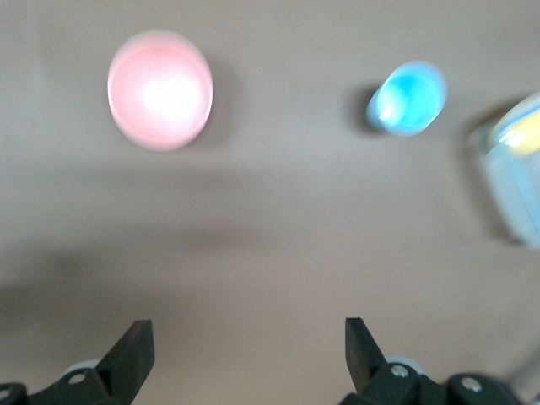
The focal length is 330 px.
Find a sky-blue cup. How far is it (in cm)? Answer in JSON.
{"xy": [409, 100], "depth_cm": 45.2}
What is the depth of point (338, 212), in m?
0.50
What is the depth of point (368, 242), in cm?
50.6
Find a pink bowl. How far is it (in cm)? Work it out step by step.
Location: (160, 88)
Endpoints: (108, 91), (212, 91)
Size in the image = 212 − 108 = 104 px
True size ≈ 13.8 cm
Distance = focal length × true size ÷ size in the image = 330 × 13.8 ÷ 104 = 43.8 cm
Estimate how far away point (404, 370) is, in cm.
10.3
